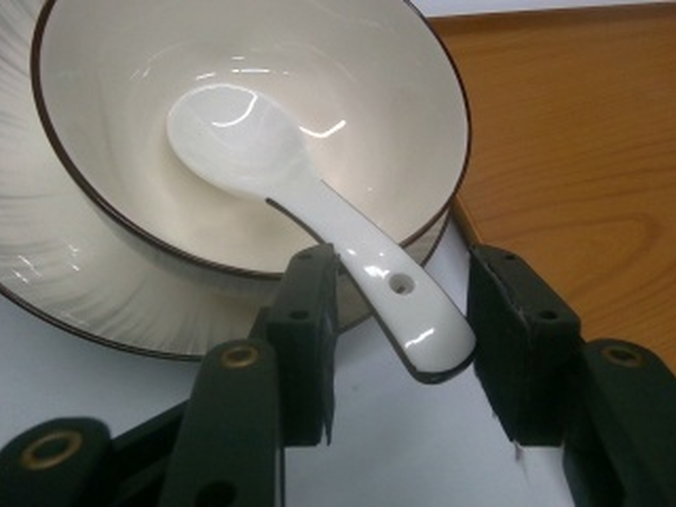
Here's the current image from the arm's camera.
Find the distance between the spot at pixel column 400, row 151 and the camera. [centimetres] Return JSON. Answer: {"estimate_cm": 15.4}
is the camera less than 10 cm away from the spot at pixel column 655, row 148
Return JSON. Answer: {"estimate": false}
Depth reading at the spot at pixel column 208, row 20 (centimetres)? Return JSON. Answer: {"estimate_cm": 14.8}
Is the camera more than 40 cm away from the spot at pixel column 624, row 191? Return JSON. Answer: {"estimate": false}
